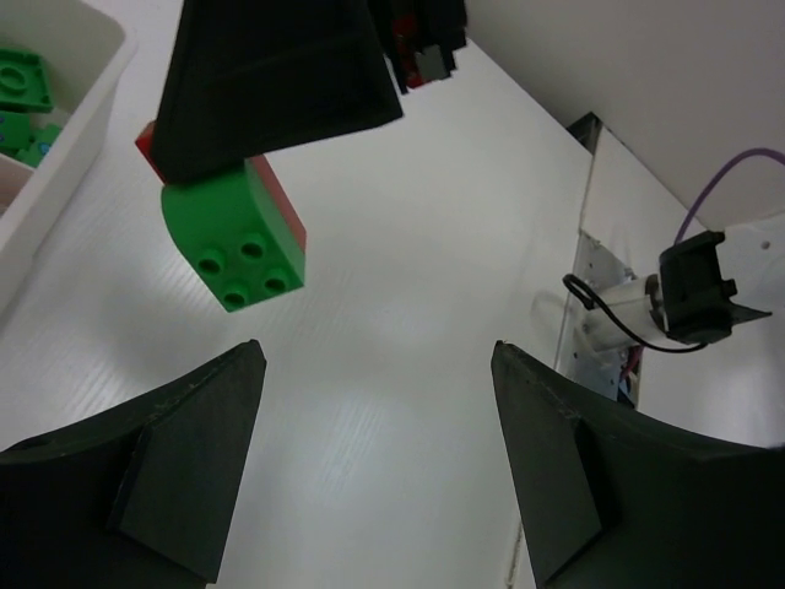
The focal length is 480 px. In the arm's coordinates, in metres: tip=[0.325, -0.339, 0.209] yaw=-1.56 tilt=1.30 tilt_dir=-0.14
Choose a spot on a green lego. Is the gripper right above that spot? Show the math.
Green lego: pixel (227, 227)
Going straight down, the gripper lands at: (235, 426)
Error right in the image ≈ -0.047 m
Error up in the image ≈ 0.040 m
Image right, in the arm's axes = (cos(yaw), sin(yaw)) = (cos(-1.56), sin(-1.56)) = (0.011, -1.000)
Image up, in the arm's axes = (-sin(yaw), cos(yaw)) = (1.000, 0.011)
Move = error right × image right + error up × image up = -0.047 × (0.011, -1.000) + 0.040 × (1.000, 0.011) = (0.039, 0.047) m
Goal = tip + move = (0.325, -0.339) + (0.039, 0.047) = (0.364, -0.292) m
Distance to move = √(0.039² + 0.047²) = 0.061 m
Lined up (within 0.02 m)? 0.061 ≥ 0.02, so no
